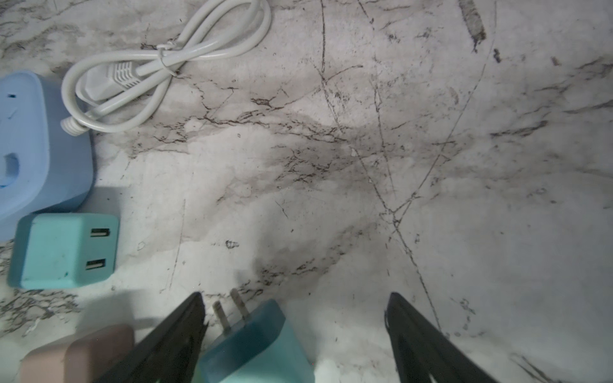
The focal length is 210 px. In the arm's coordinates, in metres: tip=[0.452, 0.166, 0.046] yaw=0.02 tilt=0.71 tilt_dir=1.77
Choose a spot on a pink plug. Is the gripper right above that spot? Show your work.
Pink plug: at (83, 354)
Where the gripper would land: (303, 288)
Error right in the image ≈ -0.111 m
Error up in the image ≈ -0.027 m
Image right, in the arm's axes = (cos(yaw), sin(yaw)) = (cos(0.02), sin(0.02)) = (1.000, 0.020)
Image up, in the arm's axes = (-sin(yaw), cos(yaw)) = (-0.020, 1.000)
Move = error right × image right + error up × image up = -0.111 × (1.000, 0.020) + (-0.027) × (-0.020, 1.000) = (-0.110, -0.029) m
Goal = tip + move = (0.452, 0.166) + (-0.110, -0.029) = (0.342, 0.137) m
Length of the move = √((-0.110)² + (-0.029)²) = 0.114 m
Lined up (within 0.02 m)? 0.114 ≥ 0.02, so no
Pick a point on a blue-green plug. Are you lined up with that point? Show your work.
Blue-green plug: at (252, 345)
Where the gripper would land: (303, 288)
Error right in the image ≈ -0.020 m
Error up in the image ≈ -0.018 m
Image right, in the arm's axes = (cos(yaw), sin(yaw)) = (cos(0.02), sin(0.02)) = (1.000, 0.020)
Image up, in the arm's axes = (-sin(yaw), cos(yaw)) = (-0.020, 1.000)
Move = error right × image right + error up × image up = -0.020 × (1.000, 0.020) + (-0.018) × (-0.020, 1.000) = (-0.020, -0.018) m
Goal = tip + move = (0.452, 0.166) + (-0.020, -0.018) = (0.432, 0.148) m
Length of the move = √((-0.020)² + (-0.018)²) = 0.027 m
Lined up (within 0.02 m)? 0.027 ≥ 0.02, so no
